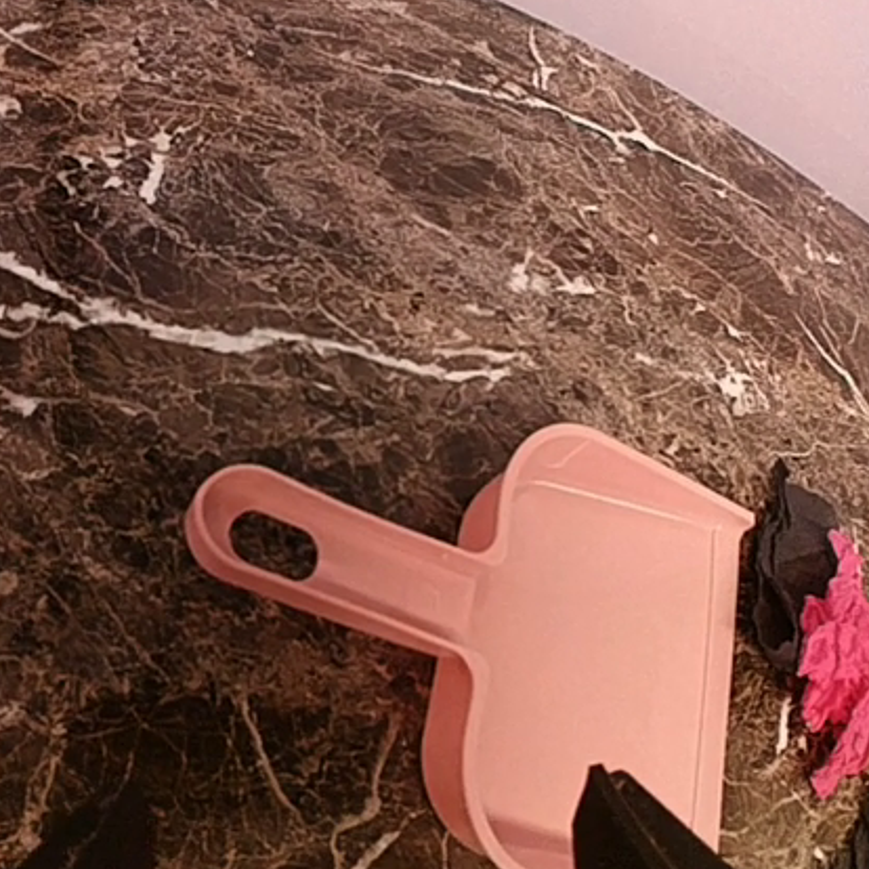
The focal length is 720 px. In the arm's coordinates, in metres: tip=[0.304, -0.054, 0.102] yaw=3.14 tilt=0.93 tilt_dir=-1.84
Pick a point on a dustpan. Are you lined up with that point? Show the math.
Dustpan: pixel (574, 618)
Going straight down, the gripper lands at: (247, 798)
Error right in the image ~ 0.104 m
Error up in the image ~ 0.053 m
Image right, in the arm's axes = (cos(yaw), sin(yaw)) = (cos(3.14), sin(3.14)) = (-1.000, 0.002)
Image up, in the arm's axes = (-sin(yaw), cos(yaw)) = (-0.002, -1.000)
Move = error right * image right + error up * image up = 0.104 * (-1.000, 0.002) + 0.053 * (-0.002, -1.000) = (-0.104, -0.053) m
Goal = tip + move = (0.304, -0.054) + (-0.104, -0.053) = (0.200, -0.107) m
Distance to move = sqrt((-0.104)**2 + (-0.053)**2) = 0.117 m
Lined up (within 0.02 m)? 0.117 >= 0.02, so no
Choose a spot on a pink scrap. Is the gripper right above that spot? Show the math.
Pink scrap: pixel (859, 695)
Going straight down, the gripper lands at: (247, 798)
Error right in the image ~ 0.229 m
Error up in the image ~ 0.012 m
Image right, in the arm's axes = (cos(yaw), sin(yaw)) = (cos(3.14), sin(3.14)) = (-1.000, 0.002)
Image up, in the arm's axes = (-sin(yaw), cos(yaw)) = (-0.002, -1.000)
Move = error right * image right + error up * image up = 0.229 * (-1.000, 0.002) + 0.012 * (-0.002, -1.000) = (-0.229, -0.012) m
Goal = tip + move = (0.304, -0.054) + (-0.229, -0.012) = (0.075, -0.066) m
Distance to move = sqrt((-0.229)**2 + (-0.012)**2) = 0.229 m
Lined up (within 0.02 m)? 0.229 >= 0.02, so no
